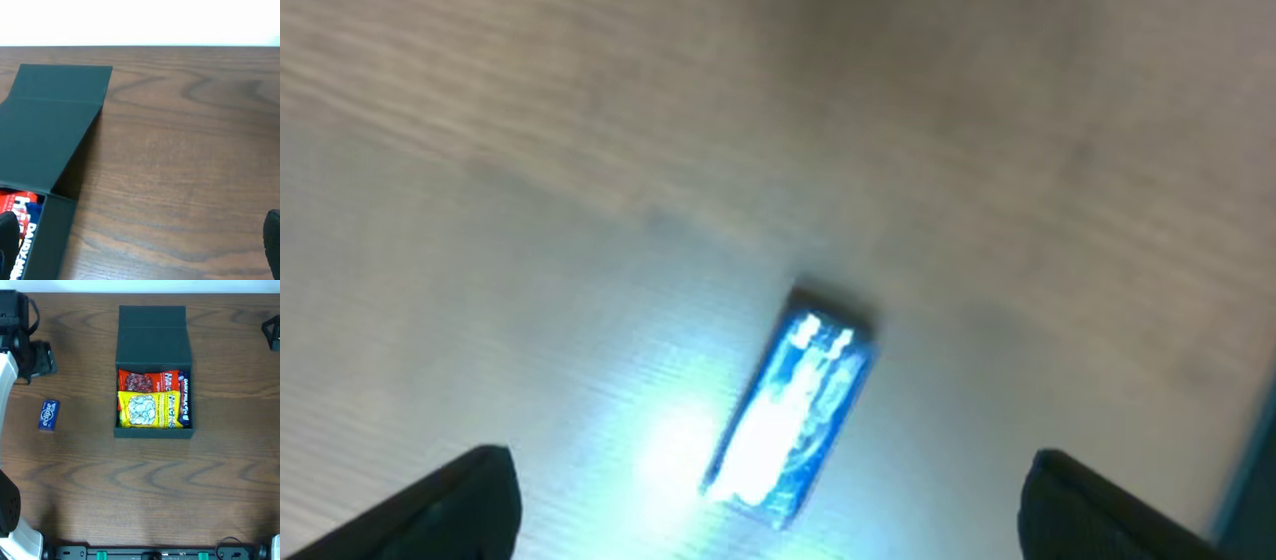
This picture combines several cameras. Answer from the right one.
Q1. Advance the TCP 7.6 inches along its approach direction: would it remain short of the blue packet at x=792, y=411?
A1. No

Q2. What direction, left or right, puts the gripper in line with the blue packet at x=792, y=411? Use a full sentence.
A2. Compared with the jaws, the blue packet at x=792, y=411 is off to the right.

